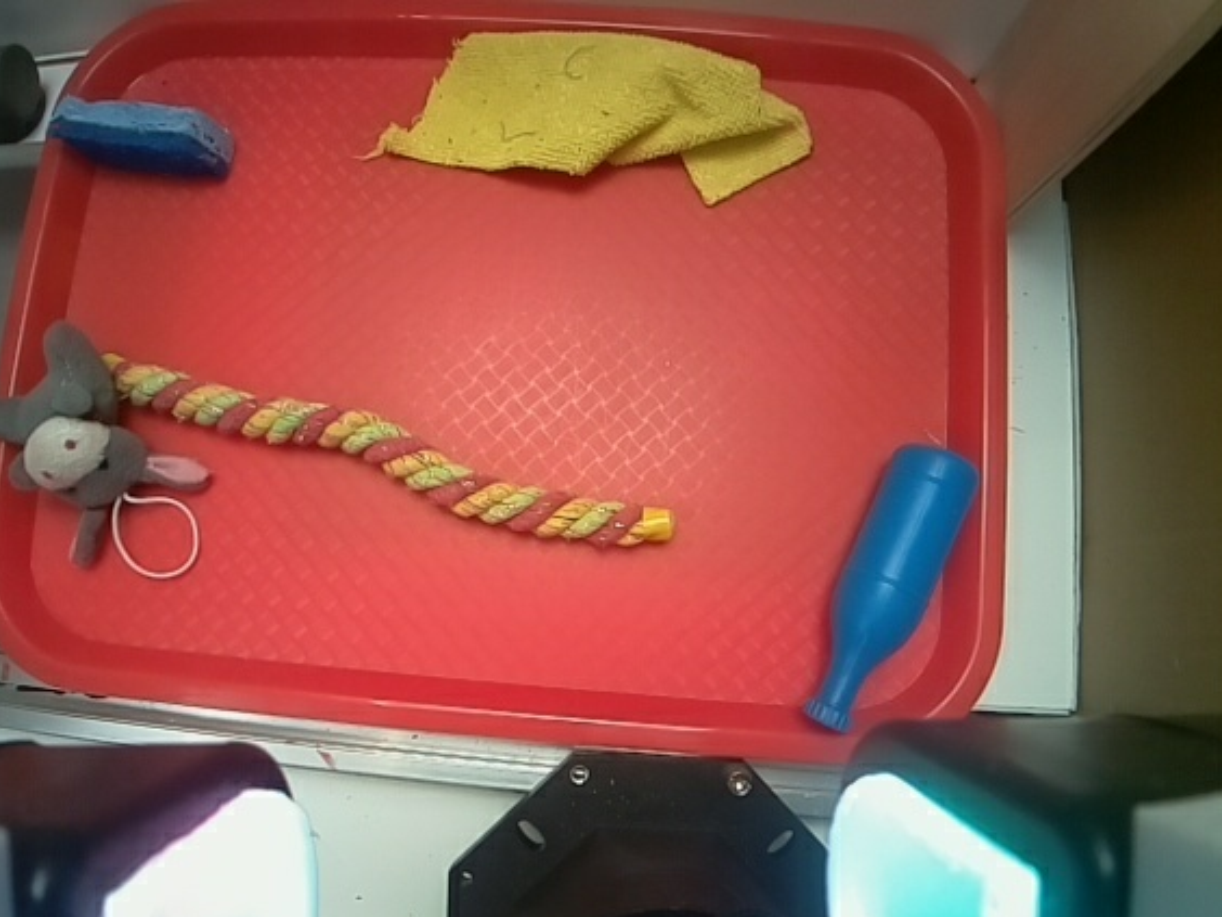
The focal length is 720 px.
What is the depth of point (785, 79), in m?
0.30
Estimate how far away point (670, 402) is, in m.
0.29
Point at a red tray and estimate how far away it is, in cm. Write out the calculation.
Location: (538, 675)
Edges: (6, 328), (1002, 408)
Apparent size = sqrt((1002 - 6)^2 + (408 - 328)^2) = 999 px
Real size: about 41.7 cm
Distance = focal length * real size / apparent size = 720 * 41.7 / 999 = 30.1 cm
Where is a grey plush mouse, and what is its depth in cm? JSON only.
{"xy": [79, 447], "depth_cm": 26.5}
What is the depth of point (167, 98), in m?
0.32
